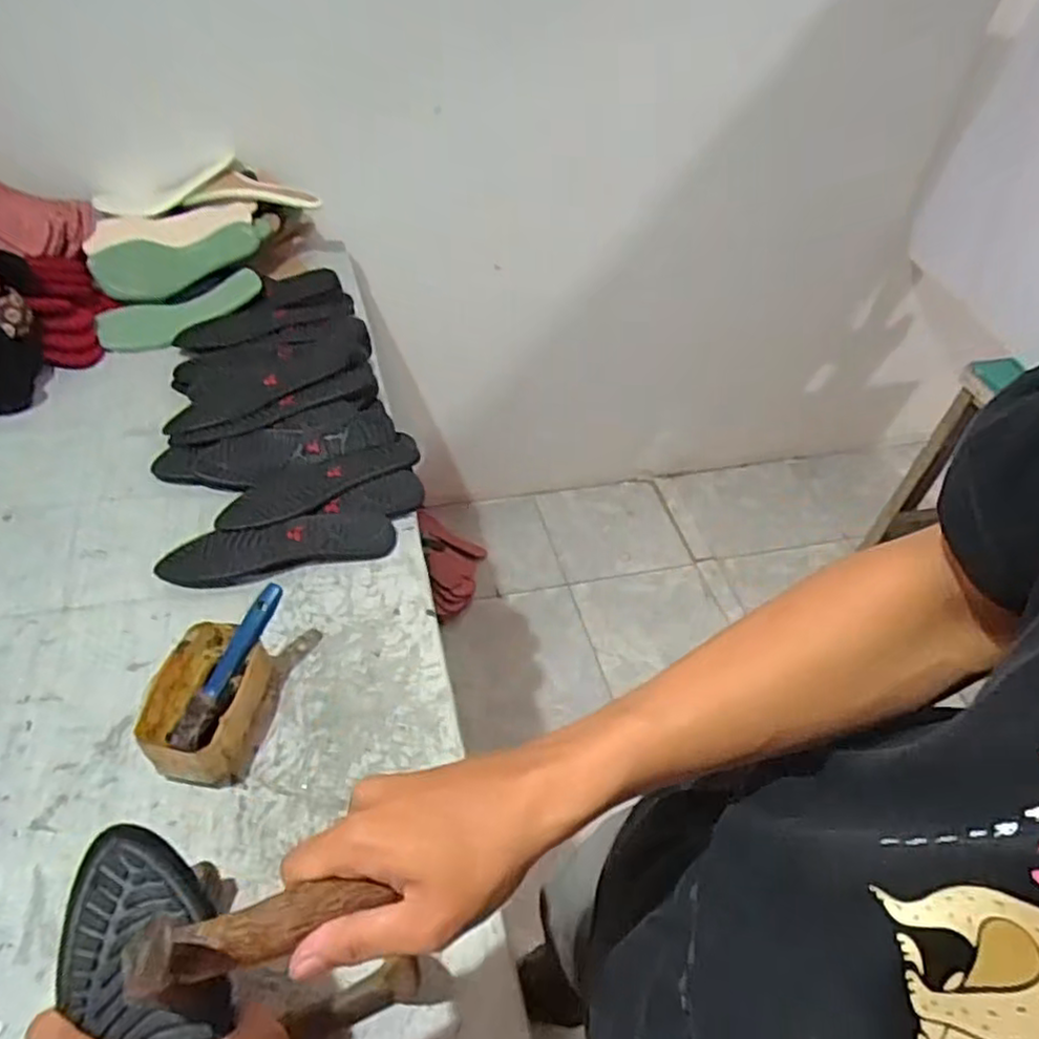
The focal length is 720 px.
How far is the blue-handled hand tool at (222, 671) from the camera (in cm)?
64.4
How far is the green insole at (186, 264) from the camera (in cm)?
107.1
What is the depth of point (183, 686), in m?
0.609
